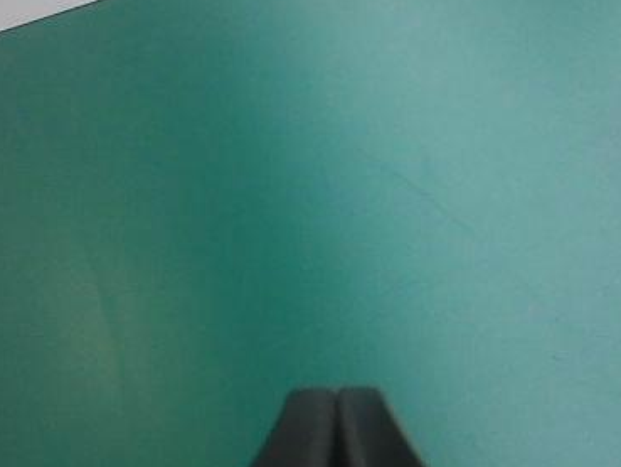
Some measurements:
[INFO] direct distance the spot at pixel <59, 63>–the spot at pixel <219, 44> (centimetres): 13.3
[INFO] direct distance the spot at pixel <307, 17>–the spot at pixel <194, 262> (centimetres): 21.4
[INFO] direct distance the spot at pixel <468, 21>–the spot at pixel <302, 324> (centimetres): 25.4
